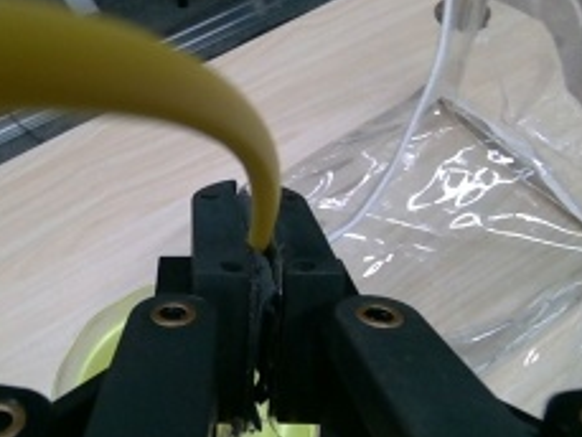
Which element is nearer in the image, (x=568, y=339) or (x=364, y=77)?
(x=568, y=339)

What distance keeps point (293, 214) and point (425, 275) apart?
33.9cm

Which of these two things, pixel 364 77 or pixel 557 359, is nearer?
pixel 557 359

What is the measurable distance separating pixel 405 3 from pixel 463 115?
146 millimetres

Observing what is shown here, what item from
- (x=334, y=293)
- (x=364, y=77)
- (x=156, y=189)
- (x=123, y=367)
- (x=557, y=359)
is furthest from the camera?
(x=364, y=77)

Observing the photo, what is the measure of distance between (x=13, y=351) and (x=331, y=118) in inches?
12.75

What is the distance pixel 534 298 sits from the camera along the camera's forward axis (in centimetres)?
42.5

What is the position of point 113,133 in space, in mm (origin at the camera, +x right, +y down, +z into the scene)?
(-161, -77, 481)

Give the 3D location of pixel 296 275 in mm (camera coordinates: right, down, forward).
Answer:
(0, 8, 84)

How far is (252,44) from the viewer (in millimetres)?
532

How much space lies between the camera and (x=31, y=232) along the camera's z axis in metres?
0.432

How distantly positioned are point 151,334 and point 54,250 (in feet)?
1.308

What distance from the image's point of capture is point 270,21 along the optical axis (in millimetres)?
1401

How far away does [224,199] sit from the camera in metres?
0.116

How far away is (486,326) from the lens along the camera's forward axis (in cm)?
41.4

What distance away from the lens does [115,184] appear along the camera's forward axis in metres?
0.456

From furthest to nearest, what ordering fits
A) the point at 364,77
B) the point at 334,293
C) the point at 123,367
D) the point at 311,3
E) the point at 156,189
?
the point at 311,3 > the point at 364,77 > the point at 156,189 > the point at 334,293 > the point at 123,367

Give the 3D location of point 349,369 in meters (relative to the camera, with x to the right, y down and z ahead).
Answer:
(0.007, 0.019, 0.071)

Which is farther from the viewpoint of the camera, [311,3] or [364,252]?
[311,3]

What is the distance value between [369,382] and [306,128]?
0.434m

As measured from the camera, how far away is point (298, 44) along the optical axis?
532mm

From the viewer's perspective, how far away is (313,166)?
470 millimetres

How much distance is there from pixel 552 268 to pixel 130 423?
0.433 m
